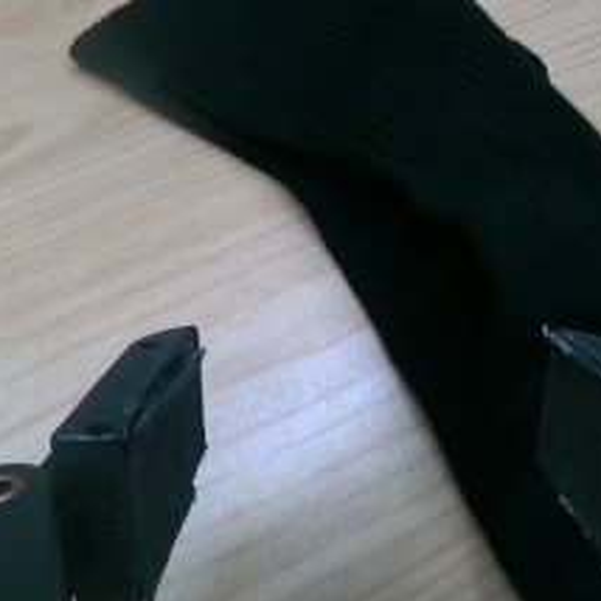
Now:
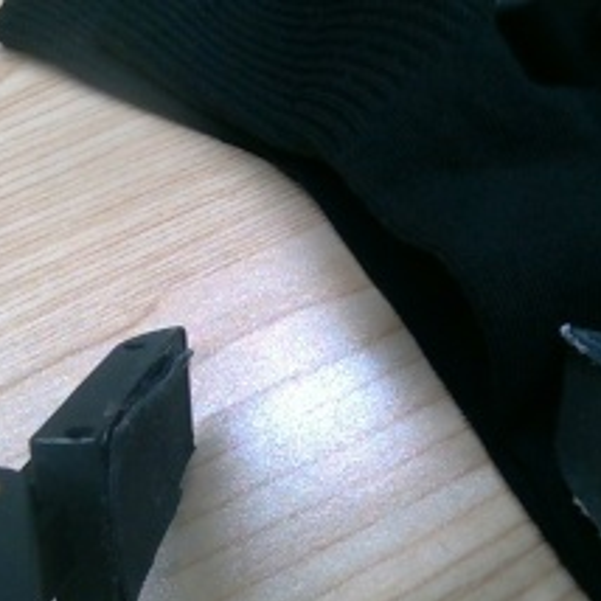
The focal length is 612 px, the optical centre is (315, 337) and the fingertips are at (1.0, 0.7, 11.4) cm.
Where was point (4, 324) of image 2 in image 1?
[16, 372]
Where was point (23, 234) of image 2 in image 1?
[31, 292]
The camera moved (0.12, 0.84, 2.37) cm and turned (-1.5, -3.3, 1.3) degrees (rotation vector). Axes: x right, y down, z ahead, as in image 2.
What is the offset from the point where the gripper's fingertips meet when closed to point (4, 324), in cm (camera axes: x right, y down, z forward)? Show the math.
Match in image 1: (16, 372)
Lens distortion: small
Without the rotation = (16, 372) rotated by (1.5, 3.3, -1.3) degrees = (60, 361)
Shift in x = 60 - 4 = 56 px
Pixels from centre = 60 - 315 = -255 px
Depth = (focal length * move right - pixels from centre * move ahead) / shift = (612 * 0.12 - (-255) * 2.37) / 56 = (73.44 - (-604.35)) / 56 = 677.79 / 56 = 12.1 cm
Right of the camera = (x - centre x) * depth / focal length = (4 - 315) * 12.1 / 612 = -6.1 cm
Down from the camera = (y - centre y) * depth / focal length = (324 - 337) * 12.1 / 612 = -0.3 cm
Offset = (right, down, depth) - fingertips = (-6.1, -0.3, 12.1) - (1.0, 0.7, 11.4) = (-7.1, -1.0, 0.7) cm
Between the fingers? no
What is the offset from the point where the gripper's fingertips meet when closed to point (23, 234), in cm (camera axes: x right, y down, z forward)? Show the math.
Match in image 1: (31, 292)
Lens distortion: small
Without the rotation = (31, 292) rotated by (1.5, 3.3, -1.3) degrees = (71, 283)
Shift in y = 283 - 234 = 49 px
Pixels from centre = 283 - 337 = -54 px
Depth = (focal length * move down - pixels from centre * move ahead) / shift = (612 * 0.84 - (-54) * 2.37) / 49 = (514.08 - (-127.98)) / 49 = 642.06 / 49 = 13.1 cm
Right of the camera = (x - centre x) * depth / focal length = (23 - 315) * 13.1 / 612 = -6.3 cm
Down from the camera = (y - centre y) * depth / focal length = (234 - 337) * 13.1 / 612 = -2.2 cm
Offset = (right, down, depth) - fingertips = (-6.3, -2.2, 13.1) - (1.0, 0.7, 11.4) = (-7.3, -2.9, 1.7) cm
Between the fingers? no
